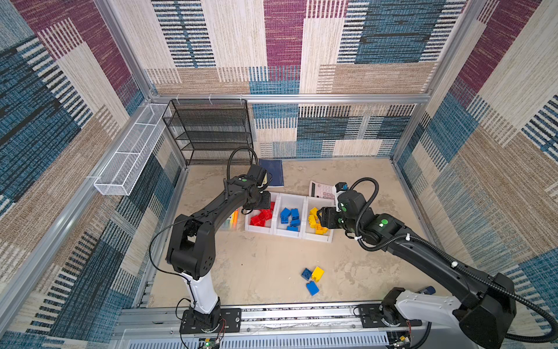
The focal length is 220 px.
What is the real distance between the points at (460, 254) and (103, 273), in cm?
124.9
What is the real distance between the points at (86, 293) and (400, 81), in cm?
133.6
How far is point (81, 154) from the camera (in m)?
0.630
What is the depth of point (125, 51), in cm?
78.5
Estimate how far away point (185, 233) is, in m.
0.534
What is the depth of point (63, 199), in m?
0.576
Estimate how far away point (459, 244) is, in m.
0.830
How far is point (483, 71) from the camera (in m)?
0.711
